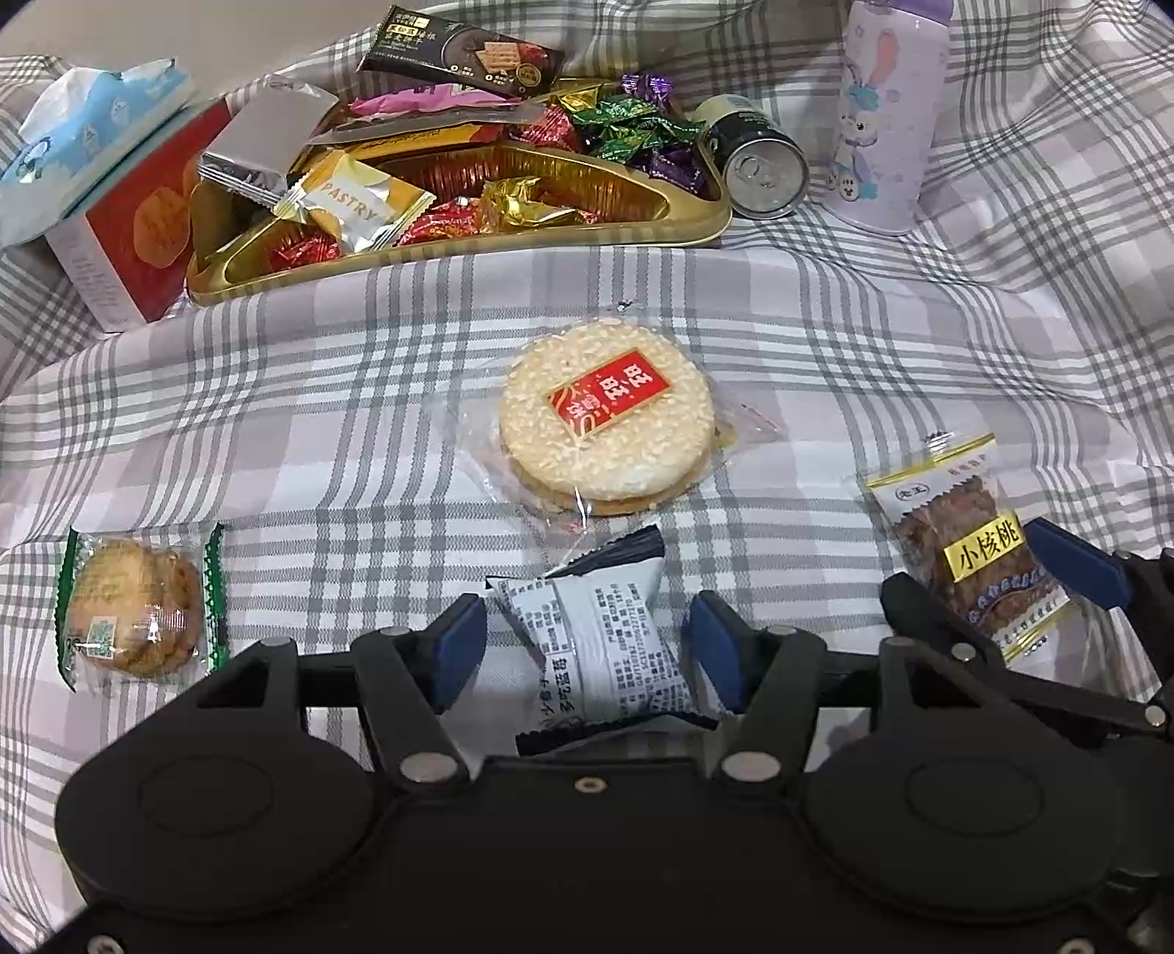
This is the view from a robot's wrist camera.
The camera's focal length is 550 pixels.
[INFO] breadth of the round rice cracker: 0.074 m.
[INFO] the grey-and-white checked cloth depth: 0.205 m.
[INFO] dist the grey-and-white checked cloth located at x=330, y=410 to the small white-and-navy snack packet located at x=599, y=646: 0.149 m.
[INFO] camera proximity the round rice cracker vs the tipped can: The round rice cracker.
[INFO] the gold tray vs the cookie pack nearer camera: The cookie pack.
